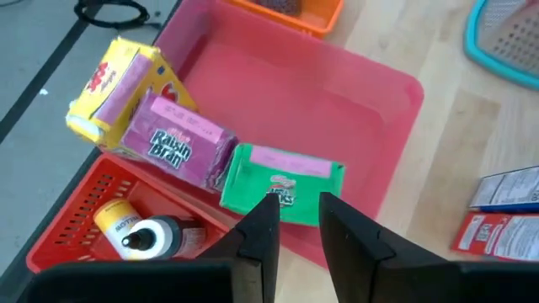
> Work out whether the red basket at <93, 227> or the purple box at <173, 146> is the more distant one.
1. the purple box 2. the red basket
2. the red basket
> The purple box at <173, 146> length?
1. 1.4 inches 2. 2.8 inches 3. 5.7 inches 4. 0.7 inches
2. 2.8 inches
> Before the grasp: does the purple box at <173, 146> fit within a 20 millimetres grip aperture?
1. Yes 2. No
2. No
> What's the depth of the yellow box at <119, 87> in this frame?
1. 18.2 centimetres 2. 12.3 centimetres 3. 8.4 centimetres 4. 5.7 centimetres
1. 18.2 centimetres
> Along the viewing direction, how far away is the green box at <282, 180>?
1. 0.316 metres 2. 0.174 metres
2. 0.174 metres
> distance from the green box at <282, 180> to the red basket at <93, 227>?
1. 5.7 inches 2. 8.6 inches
2. 8.6 inches
